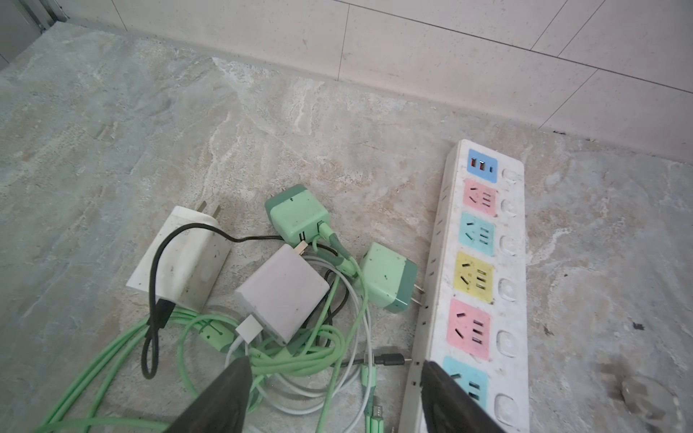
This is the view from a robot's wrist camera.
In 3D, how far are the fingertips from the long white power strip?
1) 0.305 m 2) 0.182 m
2
